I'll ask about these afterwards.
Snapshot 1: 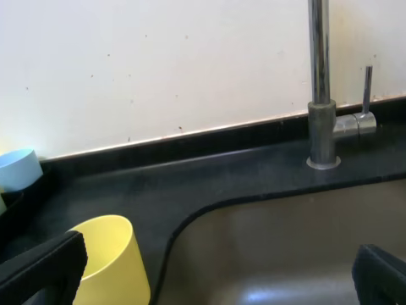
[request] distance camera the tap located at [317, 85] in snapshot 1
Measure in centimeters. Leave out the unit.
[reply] 35.8
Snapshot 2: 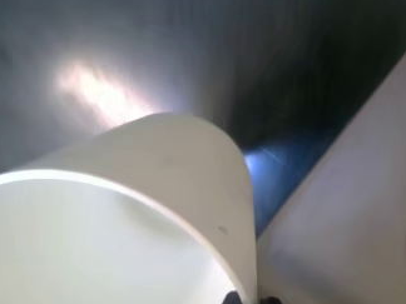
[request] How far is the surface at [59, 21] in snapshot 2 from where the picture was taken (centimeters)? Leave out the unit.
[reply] 22.4
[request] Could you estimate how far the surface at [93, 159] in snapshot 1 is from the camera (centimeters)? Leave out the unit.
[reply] 54.6
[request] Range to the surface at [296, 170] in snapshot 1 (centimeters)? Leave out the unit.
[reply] 41.0
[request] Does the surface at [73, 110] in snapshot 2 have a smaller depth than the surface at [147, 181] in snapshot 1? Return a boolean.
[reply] True
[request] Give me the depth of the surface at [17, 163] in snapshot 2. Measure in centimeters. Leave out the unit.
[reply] 25.2
